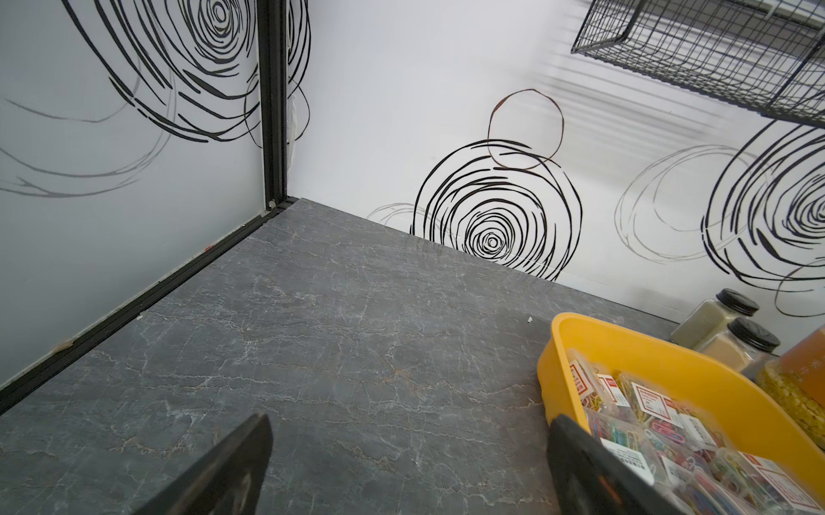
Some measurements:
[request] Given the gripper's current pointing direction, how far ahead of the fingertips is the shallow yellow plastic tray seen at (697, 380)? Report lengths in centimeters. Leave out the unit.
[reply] 18.4
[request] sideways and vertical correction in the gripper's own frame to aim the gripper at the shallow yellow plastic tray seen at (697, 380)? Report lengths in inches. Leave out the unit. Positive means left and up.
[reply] -13.5, -7.3
